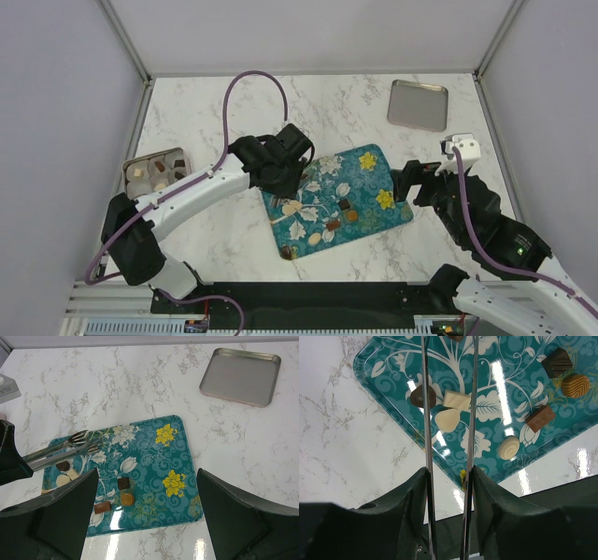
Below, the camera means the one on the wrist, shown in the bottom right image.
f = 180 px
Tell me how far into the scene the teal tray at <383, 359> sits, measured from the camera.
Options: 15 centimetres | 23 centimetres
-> 23 centimetres
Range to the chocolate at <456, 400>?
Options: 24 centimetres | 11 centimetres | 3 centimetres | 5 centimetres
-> 24 centimetres
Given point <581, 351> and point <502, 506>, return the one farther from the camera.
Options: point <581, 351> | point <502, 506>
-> point <581, 351>
